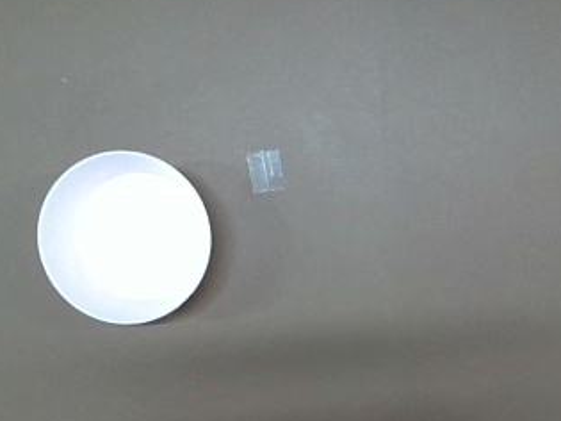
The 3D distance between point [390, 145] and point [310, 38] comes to ninety-six millimetres.
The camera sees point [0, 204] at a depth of five hundred thirty-five millimetres.
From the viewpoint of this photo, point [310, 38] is five hundred nineteen millimetres away.
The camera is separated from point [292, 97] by five hundred twenty millimetres.
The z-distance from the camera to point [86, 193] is five hundred seventeen millimetres.
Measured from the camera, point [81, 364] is five hundred twenty-eight millimetres away.
